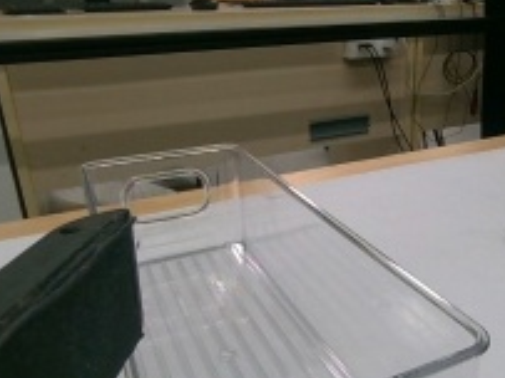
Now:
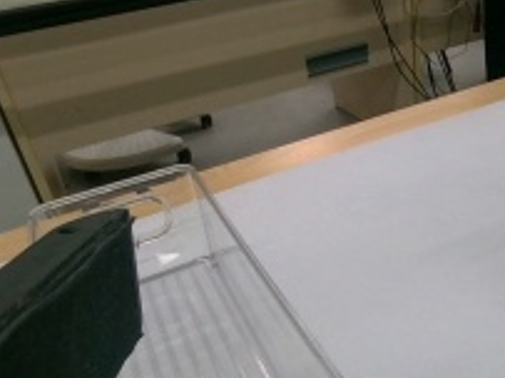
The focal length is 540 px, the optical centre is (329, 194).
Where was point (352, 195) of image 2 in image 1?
[372, 206]
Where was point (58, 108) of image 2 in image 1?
[64, 143]
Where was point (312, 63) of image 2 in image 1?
[315, 128]
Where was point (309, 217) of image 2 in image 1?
[332, 221]
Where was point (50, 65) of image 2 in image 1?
[63, 102]
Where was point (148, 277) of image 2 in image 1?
[179, 254]
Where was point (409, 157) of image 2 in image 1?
[426, 182]
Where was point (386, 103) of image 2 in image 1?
hidden
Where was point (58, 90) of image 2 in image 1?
[66, 127]
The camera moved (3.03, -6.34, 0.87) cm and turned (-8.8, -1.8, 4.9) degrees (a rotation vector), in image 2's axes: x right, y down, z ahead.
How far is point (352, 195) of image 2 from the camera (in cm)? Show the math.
Match in image 1: (372, 206)
Lens distortion: small
With the camera's turn undone = (372, 206) rotated by (8.8, 1.8, -4.9) degrees = (387, 118)
Shift in y = 118 - 195 = -77 px
Pixels from centre = 118 - 194 = -76 px
Depth = (focal length · move down - pixels from centre · move ahead) / shift = (540 · (-6.34) - (-76) · 0.87) / (-77) = (-3423.6 - (-66.12)) / (-77) = -3357.48 / (-77) = 43.6 cm
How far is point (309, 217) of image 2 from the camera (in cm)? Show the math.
Match in image 1: (332, 221)
Lens distortion: small
With the camera's turn undone = (332, 221) rotated by (8.8, 1.8, -4.9) degrees = (348, 137)
Shift in y = 137 - 217 = -80 px
Pixels from centre = 137 - 194 = -57 px
Depth = (focal length · move down - pixels from centre · move ahead) / shift = (540 · (-6.34) - (-57) · 0.87) / (-80) = (-3423.6 - (-49.59)) / (-80) = -3374.01 / (-80) = 42.2 cm
